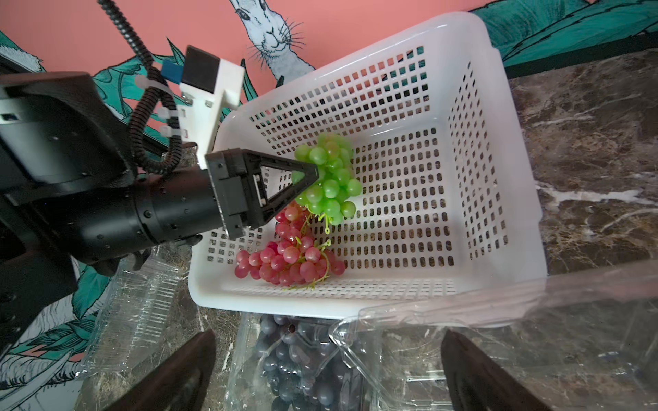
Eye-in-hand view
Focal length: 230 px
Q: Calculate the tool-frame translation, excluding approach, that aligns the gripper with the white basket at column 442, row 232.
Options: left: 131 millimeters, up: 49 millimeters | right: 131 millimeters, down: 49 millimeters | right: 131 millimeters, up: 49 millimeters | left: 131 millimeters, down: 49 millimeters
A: right: 131 millimeters, down: 49 millimeters
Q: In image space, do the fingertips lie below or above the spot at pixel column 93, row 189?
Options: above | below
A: below
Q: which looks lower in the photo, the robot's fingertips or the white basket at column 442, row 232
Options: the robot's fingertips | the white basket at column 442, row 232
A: the robot's fingertips
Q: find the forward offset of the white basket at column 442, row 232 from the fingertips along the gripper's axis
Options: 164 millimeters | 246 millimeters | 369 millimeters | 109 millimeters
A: 164 millimeters
